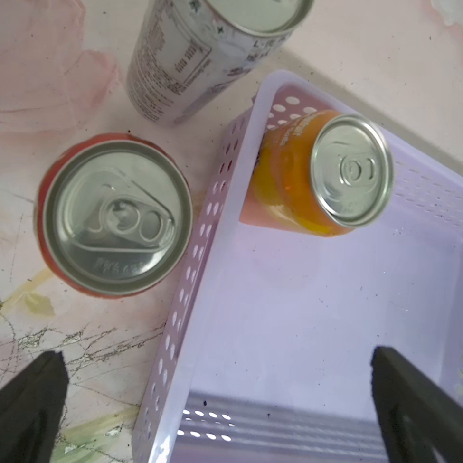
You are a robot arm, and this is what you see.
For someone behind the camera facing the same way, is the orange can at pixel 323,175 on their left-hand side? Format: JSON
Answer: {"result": "no"}
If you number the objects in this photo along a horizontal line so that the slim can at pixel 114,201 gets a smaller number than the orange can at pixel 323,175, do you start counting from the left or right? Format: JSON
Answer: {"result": "left"}
